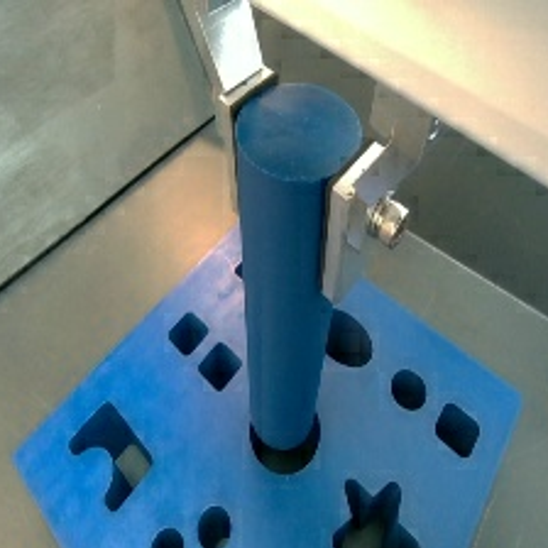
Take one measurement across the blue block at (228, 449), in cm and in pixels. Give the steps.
Physical size ≈ 24.7 cm
Edge pixels: (74, 392), (470, 541)
Apparent size = √((470 - 74)² + (541 - 392)²) = 423 px
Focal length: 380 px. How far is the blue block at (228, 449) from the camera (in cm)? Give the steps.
Distance = focal length · physical size / apparent size = 380 · 24.7 / 423 = 22.2 cm
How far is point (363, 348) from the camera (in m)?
0.28
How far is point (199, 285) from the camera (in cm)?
29.4
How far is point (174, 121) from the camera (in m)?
0.46
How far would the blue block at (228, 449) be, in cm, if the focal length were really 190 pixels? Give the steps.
Distance = focal length · physical size / apparent size = 190 · 24.7 / 423 = 11.1 cm
